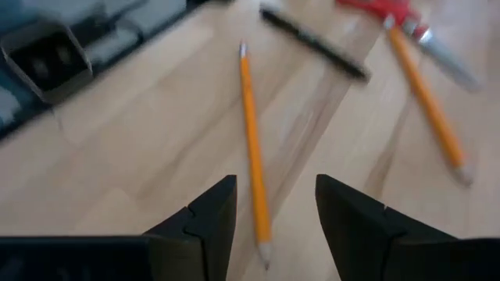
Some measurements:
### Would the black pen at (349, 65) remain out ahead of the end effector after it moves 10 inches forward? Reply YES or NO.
NO.

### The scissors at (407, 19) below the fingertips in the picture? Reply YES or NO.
NO.

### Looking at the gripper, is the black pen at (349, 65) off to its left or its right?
right

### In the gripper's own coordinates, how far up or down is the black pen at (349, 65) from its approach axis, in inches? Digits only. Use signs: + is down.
-1.6

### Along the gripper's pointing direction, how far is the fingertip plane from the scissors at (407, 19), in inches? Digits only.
7.6

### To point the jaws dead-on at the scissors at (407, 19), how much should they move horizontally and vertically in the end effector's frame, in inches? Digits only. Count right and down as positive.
[6.0, -3.3]

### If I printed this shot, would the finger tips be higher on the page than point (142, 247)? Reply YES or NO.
YES.

